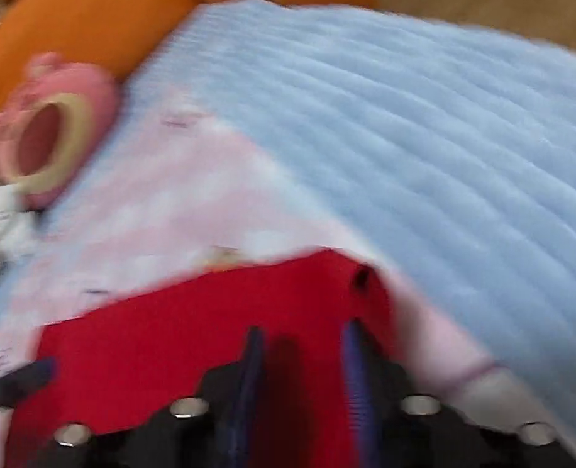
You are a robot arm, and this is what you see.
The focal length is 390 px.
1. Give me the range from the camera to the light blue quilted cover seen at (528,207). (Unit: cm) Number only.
15.4
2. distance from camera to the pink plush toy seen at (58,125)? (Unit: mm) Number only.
665
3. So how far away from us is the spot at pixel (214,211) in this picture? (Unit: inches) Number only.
12.5
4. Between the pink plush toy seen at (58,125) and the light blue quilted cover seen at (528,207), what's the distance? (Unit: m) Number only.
0.801
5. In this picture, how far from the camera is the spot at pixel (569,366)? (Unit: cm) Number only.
11.4
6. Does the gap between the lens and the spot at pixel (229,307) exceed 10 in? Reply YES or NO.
NO.
